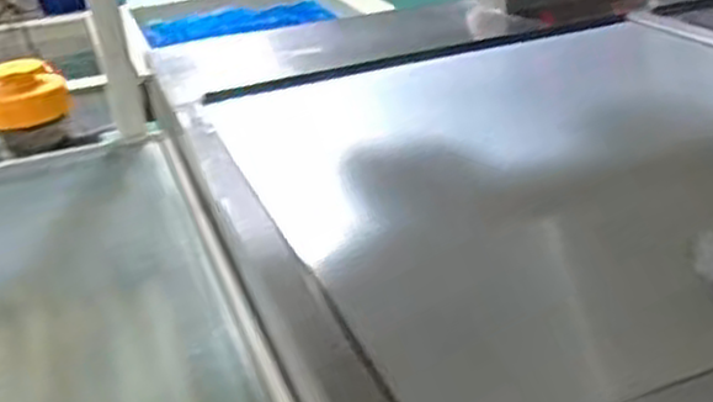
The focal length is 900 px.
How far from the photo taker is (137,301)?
3.785 ft

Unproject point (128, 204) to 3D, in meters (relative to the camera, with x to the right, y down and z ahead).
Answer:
(-0.307, 0.000, 1.276)

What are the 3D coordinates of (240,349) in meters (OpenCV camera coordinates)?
(-0.093, 0.122, 0.779)

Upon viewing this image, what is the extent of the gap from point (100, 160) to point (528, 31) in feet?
2.37

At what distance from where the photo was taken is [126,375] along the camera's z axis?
1028 millimetres

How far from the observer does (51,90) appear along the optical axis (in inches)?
60.74

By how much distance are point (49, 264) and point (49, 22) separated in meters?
1.70

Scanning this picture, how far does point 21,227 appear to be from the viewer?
126.1cm

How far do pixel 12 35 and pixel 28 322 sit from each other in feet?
5.98

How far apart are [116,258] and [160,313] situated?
0.15 metres

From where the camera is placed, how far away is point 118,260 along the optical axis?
47.86 inches

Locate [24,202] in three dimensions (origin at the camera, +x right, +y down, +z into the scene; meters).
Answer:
(-0.449, -0.002, 1.286)

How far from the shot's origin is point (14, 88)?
1521 millimetres

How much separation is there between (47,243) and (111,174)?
0.13 meters

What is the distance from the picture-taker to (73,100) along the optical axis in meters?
1.57

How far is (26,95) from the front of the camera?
4.997ft

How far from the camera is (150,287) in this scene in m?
1.17
